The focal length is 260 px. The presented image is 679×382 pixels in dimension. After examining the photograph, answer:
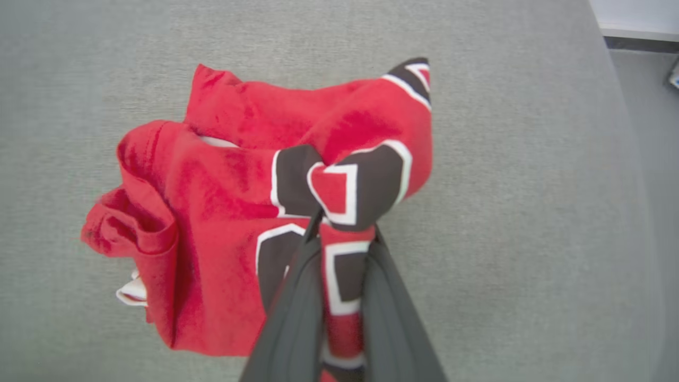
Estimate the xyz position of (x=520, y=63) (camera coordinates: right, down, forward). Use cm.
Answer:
(16.0, -10.9, 22.5)

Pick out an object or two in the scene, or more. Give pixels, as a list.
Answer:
- garment [222,181]

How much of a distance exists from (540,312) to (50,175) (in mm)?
397

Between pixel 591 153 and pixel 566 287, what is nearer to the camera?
pixel 566 287

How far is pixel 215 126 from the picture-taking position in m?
0.18

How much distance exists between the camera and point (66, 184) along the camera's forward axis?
7.87 inches

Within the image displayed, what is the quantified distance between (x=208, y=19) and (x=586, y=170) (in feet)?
1.16

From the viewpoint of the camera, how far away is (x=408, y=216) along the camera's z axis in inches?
7.62

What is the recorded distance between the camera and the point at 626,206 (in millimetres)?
198

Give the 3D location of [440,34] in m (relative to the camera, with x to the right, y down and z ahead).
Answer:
(0.091, -0.136, 0.229)

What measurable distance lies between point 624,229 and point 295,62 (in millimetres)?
298

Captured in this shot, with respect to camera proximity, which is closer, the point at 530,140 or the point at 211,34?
the point at 530,140

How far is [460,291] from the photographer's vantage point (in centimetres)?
18.6

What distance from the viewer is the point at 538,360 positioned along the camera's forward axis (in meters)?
0.18

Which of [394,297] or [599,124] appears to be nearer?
[394,297]

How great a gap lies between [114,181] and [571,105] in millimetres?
382

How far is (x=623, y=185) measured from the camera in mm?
202

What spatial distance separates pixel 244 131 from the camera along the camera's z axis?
17.8 centimetres
